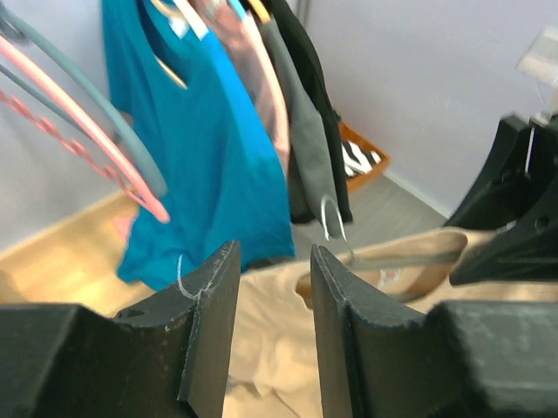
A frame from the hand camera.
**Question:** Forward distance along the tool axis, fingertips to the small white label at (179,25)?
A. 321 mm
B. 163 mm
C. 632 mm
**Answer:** A

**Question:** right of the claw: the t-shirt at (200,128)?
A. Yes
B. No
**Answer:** B

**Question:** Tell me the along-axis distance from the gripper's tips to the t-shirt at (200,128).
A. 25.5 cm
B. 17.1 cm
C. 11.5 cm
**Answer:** A

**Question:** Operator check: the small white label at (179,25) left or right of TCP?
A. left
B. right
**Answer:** A

